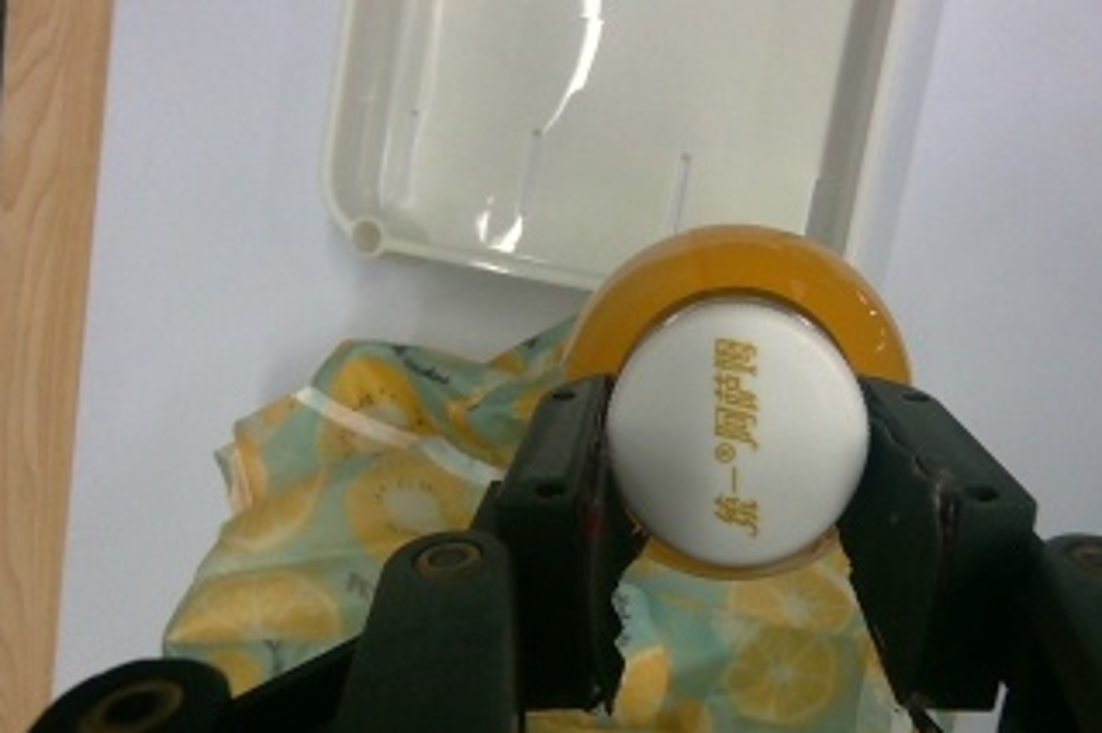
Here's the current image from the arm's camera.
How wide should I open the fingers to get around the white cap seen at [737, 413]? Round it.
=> That'd be about 0.03 meters.
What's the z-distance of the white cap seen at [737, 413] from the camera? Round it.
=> The white cap seen at [737, 413] sits about 0.09 meters away.
